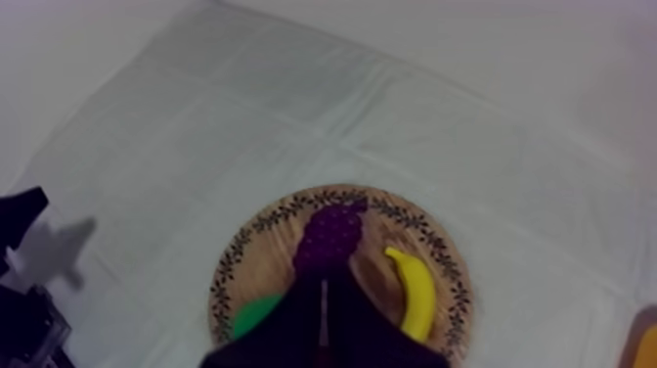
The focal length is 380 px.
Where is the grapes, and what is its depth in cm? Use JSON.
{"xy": [330, 235], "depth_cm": 43.1}
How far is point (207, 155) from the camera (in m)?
0.55
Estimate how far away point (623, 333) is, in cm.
35.9
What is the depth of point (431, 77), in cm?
57.3
